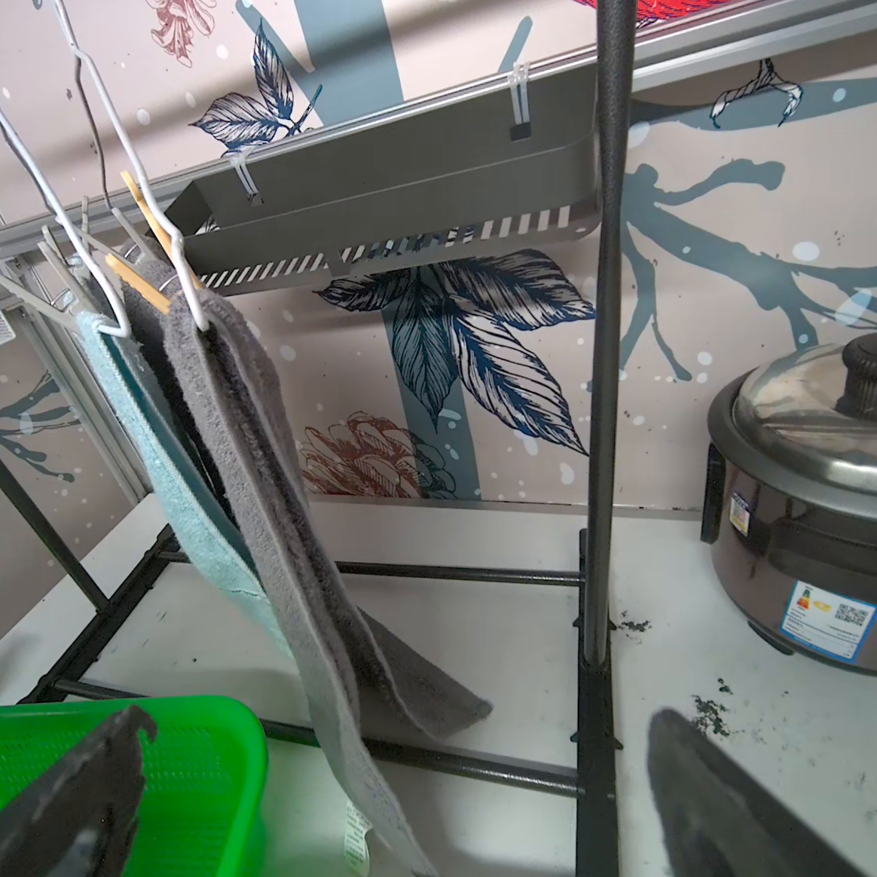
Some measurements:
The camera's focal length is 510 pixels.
Please find the distance between the dark grey towel at 334,651 and the gripper's fingertips. Report lengths in centimetres. No need to be exact. Leave out the unit. 16
how far left or right do the fingers have to go to be in line with the light blue towel at 213,544
Report lengths in centimetres. No need to be exact. left 12
How far does the arm still need to advance before the fingertips are even with the light blue towel at 213,544? Report lengths in centimetres. No need to be exact. Leave out the unit. 21
